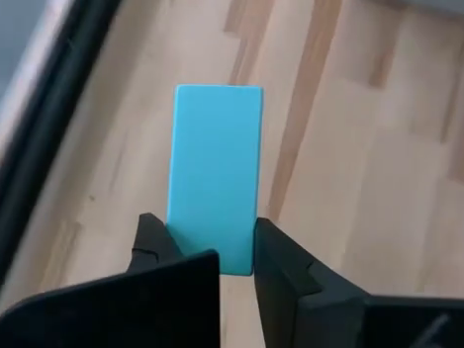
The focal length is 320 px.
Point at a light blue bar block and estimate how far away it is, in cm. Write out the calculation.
Position in the image: (216, 169)
Edge pixels: (168, 176), (258, 181)
Apparent size = √((258 - 168)² + (181 - 176)²) = 90 px
True size ≈ 2.7 cm
Distance = focal length · true size / apparent size = 320 · 2.7 / 90 = 9.6 cm
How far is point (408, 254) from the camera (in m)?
0.19
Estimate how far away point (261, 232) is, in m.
0.09
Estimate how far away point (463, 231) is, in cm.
19.5
